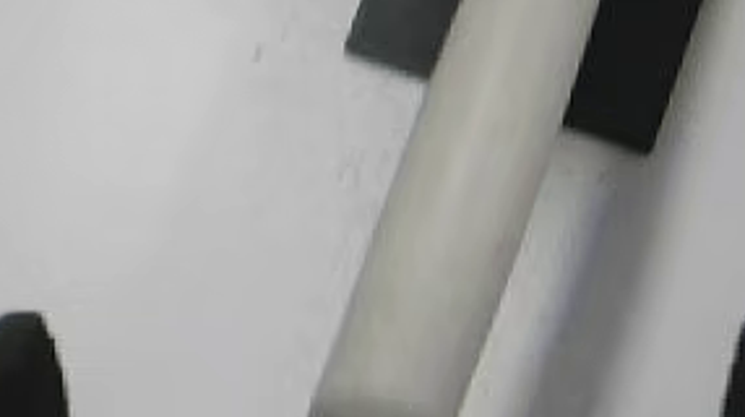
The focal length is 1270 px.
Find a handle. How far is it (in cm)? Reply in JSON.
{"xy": [493, 110], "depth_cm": 16.2}
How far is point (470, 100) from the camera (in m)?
0.162
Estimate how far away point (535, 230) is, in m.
0.307
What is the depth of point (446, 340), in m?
0.158
